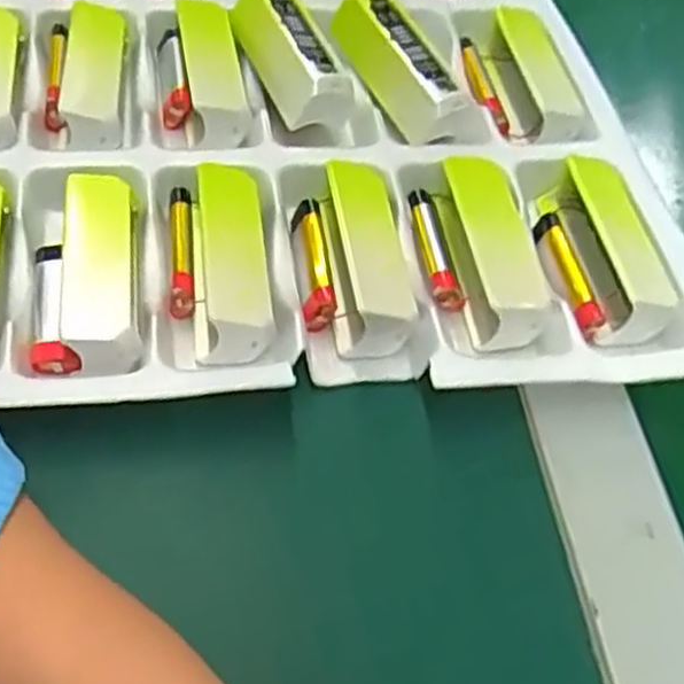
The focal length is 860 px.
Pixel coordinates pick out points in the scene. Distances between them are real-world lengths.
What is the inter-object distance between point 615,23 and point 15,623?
3.554 feet

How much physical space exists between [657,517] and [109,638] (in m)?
0.19

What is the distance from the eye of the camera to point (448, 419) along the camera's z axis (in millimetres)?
313

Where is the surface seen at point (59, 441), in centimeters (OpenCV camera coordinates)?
(-9.3, 3.3, 27.4)

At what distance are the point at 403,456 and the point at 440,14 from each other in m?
0.24

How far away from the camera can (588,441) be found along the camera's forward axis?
1.035 feet

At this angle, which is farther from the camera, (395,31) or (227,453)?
(395,31)

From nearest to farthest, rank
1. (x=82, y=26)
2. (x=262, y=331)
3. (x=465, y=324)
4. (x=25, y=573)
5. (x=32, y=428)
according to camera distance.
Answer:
(x=25, y=573)
(x=32, y=428)
(x=262, y=331)
(x=465, y=324)
(x=82, y=26)

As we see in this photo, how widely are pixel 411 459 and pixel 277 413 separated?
0.163 ft

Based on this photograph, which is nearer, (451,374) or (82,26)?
(451,374)

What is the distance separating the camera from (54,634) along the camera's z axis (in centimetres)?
18.7

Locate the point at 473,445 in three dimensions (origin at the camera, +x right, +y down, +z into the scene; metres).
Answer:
(0.045, 0.037, 0.310)

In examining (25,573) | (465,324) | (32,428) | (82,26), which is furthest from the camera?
(82,26)

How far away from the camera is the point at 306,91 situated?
36.1 cm

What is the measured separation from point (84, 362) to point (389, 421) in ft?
0.36

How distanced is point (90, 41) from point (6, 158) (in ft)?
0.27

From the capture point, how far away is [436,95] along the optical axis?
1.236ft

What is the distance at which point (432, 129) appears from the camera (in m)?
0.38

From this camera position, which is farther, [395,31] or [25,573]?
[395,31]

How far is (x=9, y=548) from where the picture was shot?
200 millimetres

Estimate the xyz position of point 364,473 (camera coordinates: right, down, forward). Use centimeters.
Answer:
(0.7, 4.6, 30.4)

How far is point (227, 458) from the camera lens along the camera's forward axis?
294mm

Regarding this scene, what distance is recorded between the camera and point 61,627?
18.9 centimetres
